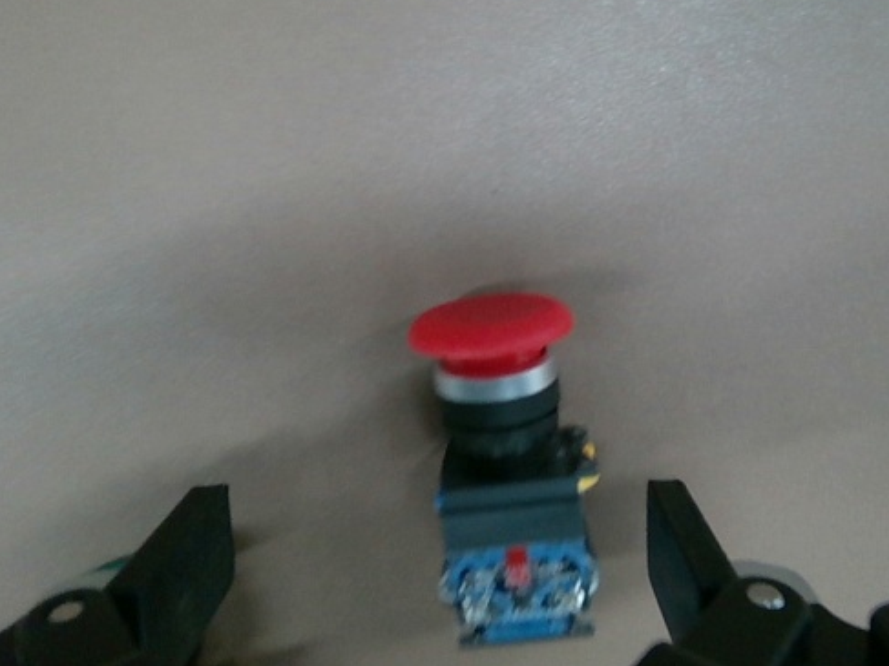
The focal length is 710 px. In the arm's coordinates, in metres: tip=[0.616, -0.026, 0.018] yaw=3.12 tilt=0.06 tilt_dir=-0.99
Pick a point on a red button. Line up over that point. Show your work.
Red button: pixel (512, 500)
Going straight down, the gripper lands at: (441, 488)
Gap right in the image ≈ 0.017 m
Gap up in the image ≈ -0.004 m
Image right, in the arm's axes = (cos(yaw), sin(yaw)) = (cos(3.12), sin(3.12)) = (-1.000, 0.022)
Image up, in the arm's axes = (-sin(yaw), cos(yaw)) = (-0.022, -1.000)
Move = gap right × image right + gap up × image up = 0.017 × (-1.000, 0.022) + (-0.004) × (-0.022, -1.000) = (-0.017, 0.004) m
Target = tip + move = (0.616, -0.026) + (-0.017, 0.004) = (0.599, -0.022) m
Distance to move = √((-0.017)² + 0.004²) = 0.017 m
Lined up to begin with (within 0.02 m)? 0.017 < 0.02, so yes
